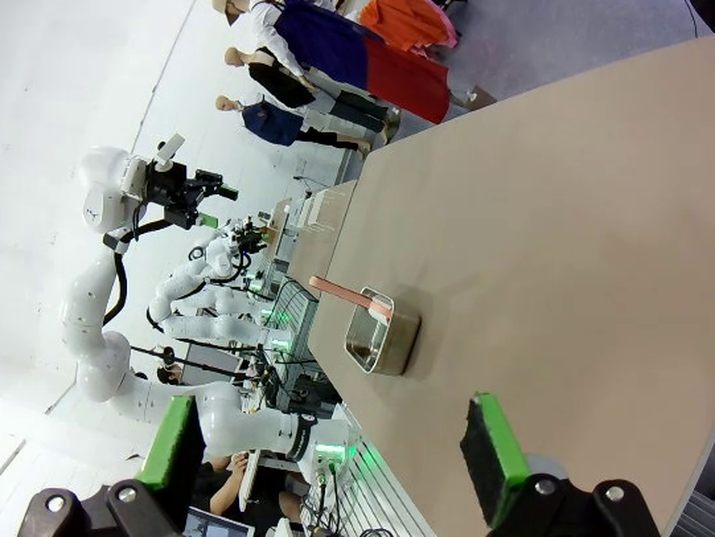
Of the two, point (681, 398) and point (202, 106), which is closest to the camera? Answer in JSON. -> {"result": "point (681, 398)"}
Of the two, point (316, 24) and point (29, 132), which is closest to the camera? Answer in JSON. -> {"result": "point (316, 24)"}
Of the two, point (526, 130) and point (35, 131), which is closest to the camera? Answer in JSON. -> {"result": "point (526, 130)"}
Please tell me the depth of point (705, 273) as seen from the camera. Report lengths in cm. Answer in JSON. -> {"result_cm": 31}
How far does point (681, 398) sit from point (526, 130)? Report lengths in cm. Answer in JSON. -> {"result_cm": 44}
